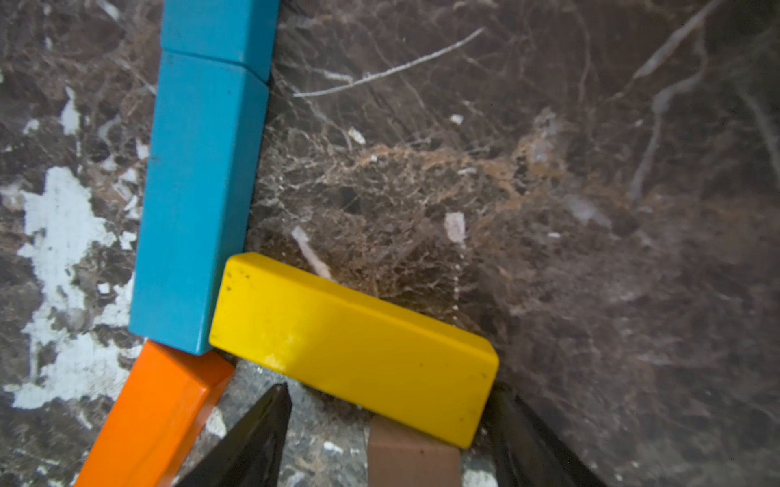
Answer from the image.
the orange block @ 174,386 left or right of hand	left
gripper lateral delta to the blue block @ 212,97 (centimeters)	left: 5.5
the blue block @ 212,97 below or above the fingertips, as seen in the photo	above
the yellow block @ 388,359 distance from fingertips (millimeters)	20
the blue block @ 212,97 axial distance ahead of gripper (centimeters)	3.1
